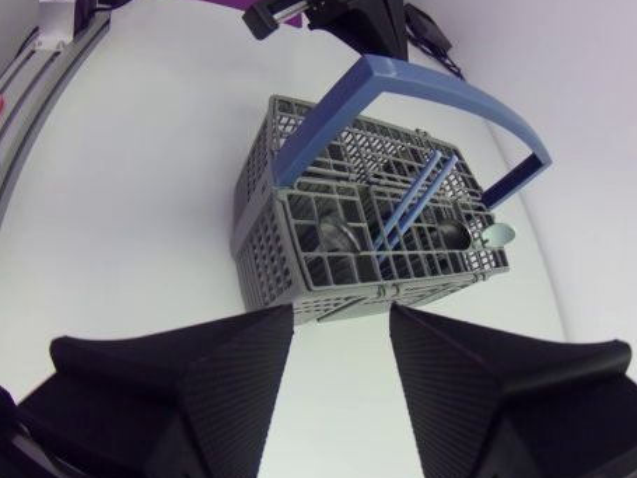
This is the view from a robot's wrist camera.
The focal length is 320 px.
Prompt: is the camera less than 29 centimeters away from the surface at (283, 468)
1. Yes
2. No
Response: 1

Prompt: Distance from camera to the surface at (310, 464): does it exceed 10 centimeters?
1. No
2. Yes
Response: 2

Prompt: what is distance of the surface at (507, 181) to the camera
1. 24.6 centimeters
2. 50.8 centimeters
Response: 1

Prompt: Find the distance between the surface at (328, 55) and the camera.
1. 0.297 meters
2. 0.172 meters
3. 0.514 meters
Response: 3

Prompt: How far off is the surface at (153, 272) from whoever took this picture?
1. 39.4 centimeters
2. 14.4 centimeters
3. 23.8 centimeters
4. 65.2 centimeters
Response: 3

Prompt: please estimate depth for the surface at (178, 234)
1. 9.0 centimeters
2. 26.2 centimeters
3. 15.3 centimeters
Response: 2

